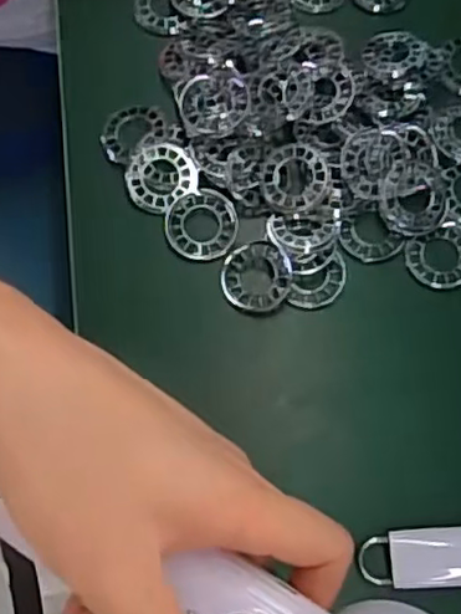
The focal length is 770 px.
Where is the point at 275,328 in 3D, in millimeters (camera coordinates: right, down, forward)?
(37, 18, 637)

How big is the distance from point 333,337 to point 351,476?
4.47 inches

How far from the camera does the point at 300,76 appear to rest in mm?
671

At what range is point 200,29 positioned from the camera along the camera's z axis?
2.324 feet

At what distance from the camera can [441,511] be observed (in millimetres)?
564

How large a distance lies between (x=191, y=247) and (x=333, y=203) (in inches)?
4.86

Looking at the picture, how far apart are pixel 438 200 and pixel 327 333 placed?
0.147 meters

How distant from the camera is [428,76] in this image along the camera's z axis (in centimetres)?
68.3

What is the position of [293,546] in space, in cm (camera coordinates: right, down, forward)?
(2.0, 7.6, 24.0)

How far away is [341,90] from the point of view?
0.662 meters

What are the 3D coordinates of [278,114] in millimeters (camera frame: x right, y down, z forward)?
(41, -162, 660)

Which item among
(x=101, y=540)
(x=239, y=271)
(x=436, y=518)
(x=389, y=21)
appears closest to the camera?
(x=101, y=540)

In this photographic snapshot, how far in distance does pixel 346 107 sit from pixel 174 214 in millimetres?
171

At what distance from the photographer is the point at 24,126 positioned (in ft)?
3.936

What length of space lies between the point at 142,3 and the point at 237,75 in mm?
126

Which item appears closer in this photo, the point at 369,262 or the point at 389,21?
the point at 369,262

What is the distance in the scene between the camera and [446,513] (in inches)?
22.19

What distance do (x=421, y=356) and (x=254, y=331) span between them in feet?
0.453

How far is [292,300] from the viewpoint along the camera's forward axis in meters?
0.633

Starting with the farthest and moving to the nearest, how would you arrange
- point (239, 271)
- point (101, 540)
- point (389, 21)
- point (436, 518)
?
point (389, 21) > point (239, 271) > point (436, 518) > point (101, 540)

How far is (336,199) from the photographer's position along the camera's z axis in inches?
25.36

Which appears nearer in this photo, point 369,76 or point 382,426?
point 382,426

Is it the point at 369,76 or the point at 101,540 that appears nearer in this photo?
the point at 101,540
